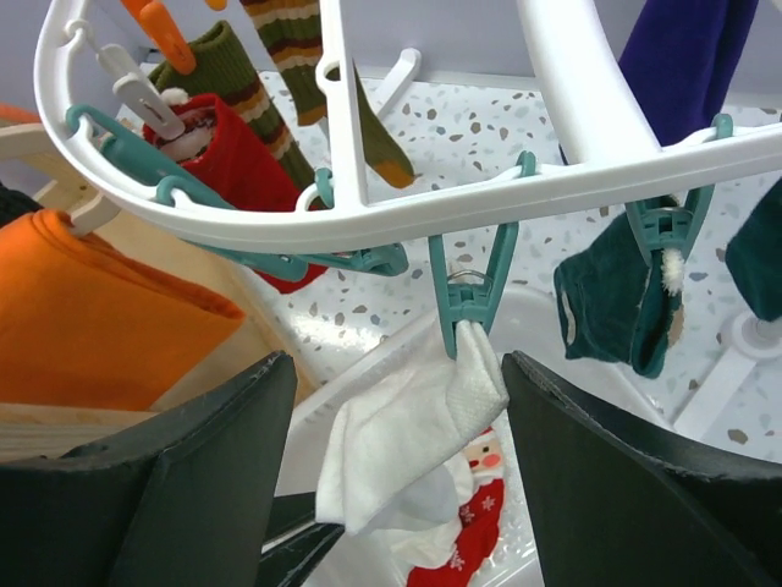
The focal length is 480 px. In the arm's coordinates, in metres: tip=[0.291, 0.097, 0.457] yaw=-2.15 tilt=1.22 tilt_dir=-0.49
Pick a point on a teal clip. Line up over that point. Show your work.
Teal clip: pixel (661, 226)
Where the gripper would land: (490, 439)
Offset right in the image ≈ 0.086 m
Offset up in the image ≈ 0.042 m
Image right, in the arm's axes = (cos(yaw), sin(yaw)) = (cos(-2.15), sin(-2.15)) = (-0.547, -0.837)
Image up, in the arm's axes = (-sin(yaw), cos(yaw)) = (0.837, -0.547)
Move = offset right · image right + offset up · image up = 0.086 · (-0.547, -0.837) + 0.042 · (0.837, -0.547) = (-0.012, -0.095) m
Target = tip + move = (0.291, 0.097) + (-0.012, -0.095) = (0.279, 0.002) m
Distance to move = √((-0.012)² + (-0.095)²) = 0.096 m
Lined up before moving (within 0.02 m)? 0.096 ≥ 0.02, so no
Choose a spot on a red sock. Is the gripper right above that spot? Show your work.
Red sock: pixel (479, 514)
Where the gripper would land: (490, 439)
Offset right in the image ≈ -0.013 m
Offset up in the image ≈ -0.078 m
Image right, in the arm's axes = (cos(yaw), sin(yaw)) = (cos(-2.15), sin(-2.15)) = (-0.547, -0.837)
Image up, in the arm's axes = (-sin(yaw), cos(yaw)) = (0.837, -0.547)
Move = offset right · image right + offset up · image up = -0.013 · (-0.547, -0.837) + (-0.078) · (0.837, -0.547) = (-0.058, 0.054) m
Target = tip + move = (0.291, 0.097) + (-0.058, 0.054) = (0.233, 0.151) m
Distance to move = √((-0.058)² + 0.054²) = 0.079 m
Lined up (within 0.02 m)? 0.079 ≥ 0.02, so no
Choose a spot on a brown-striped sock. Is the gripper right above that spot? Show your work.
Brown-striped sock: pixel (226, 73)
Where the gripper would land: (490, 439)
Offset right in the image ≈ -0.143 m
Offset up in the image ≈ 0.226 m
Image right, in the arm's axes = (cos(yaw), sin(yaw)) = (cos(-2.15), sin(-2.15)) = (-0.547, -0.837)
Image up, in the arm's axes = (-sin(yaw), cos(yaw)) = (0.837, -0.547)
Move = offset right · image right + offset up · image up = -0.143 · (-0.547, -0.837) + 0.226 · (0.837, -0.547) = (0.267, -0.004) m
Target = tip + move = (0.291, 0.097) + (0.267, -0.004) = (0.558, 0.093) m
Distance to move = √(0.267² + (-0.004)²) = 0.267 m
Lined up (within 0.02 m)? 0.267 ≥ 0.02, so no
